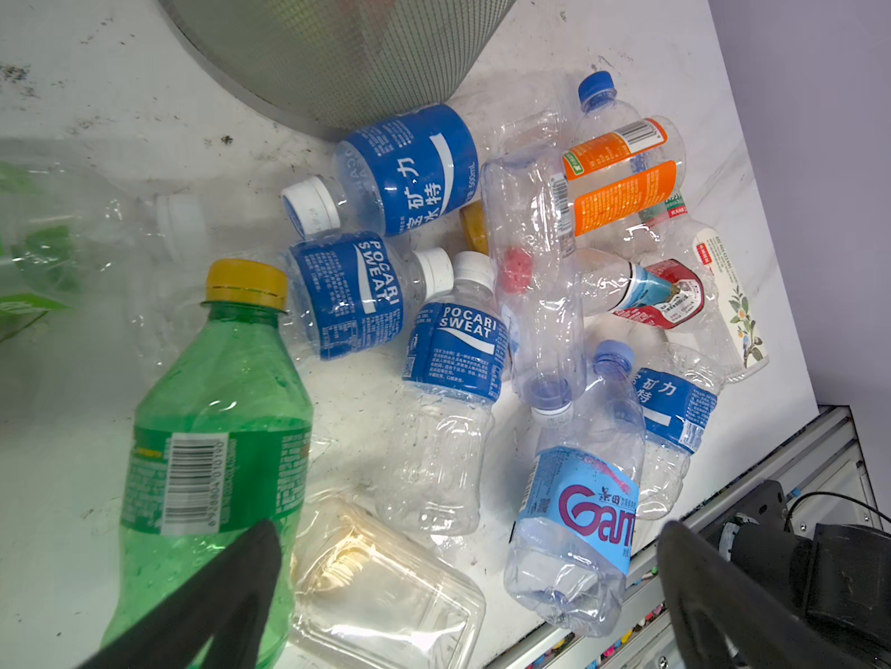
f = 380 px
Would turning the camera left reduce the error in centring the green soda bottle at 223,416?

yes

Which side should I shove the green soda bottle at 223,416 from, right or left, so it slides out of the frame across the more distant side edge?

left

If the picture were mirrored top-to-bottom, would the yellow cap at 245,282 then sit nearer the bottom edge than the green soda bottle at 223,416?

yes

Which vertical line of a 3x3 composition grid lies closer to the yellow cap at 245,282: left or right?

left

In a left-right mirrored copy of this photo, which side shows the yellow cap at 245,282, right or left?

right

